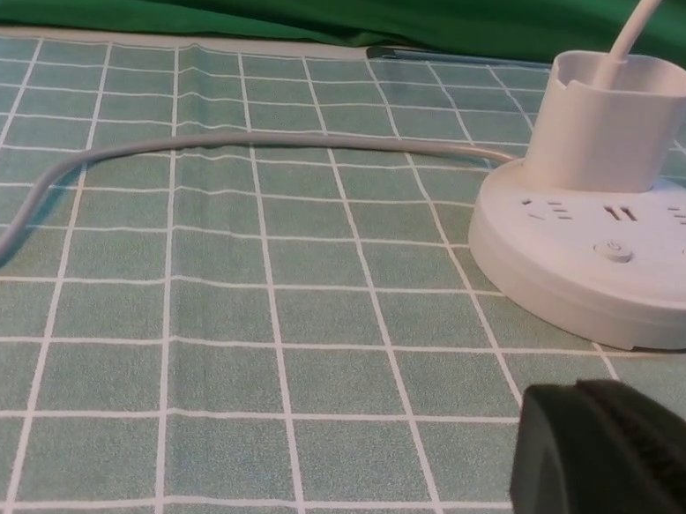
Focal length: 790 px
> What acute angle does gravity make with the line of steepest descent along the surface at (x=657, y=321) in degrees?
1
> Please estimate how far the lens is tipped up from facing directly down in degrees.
54
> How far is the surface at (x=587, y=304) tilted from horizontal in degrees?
87
